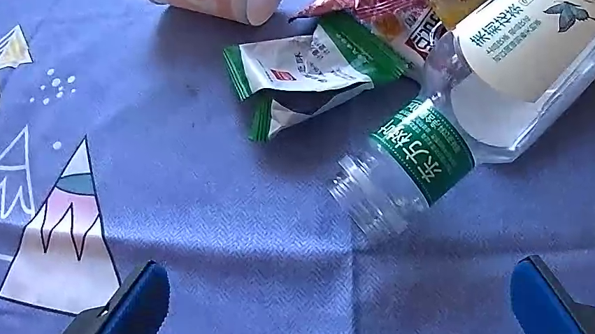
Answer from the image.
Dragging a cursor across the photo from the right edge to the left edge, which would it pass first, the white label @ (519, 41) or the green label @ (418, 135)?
the white label
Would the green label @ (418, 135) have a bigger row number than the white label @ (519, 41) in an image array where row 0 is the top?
yes
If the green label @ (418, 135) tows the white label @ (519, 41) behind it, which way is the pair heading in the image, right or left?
left
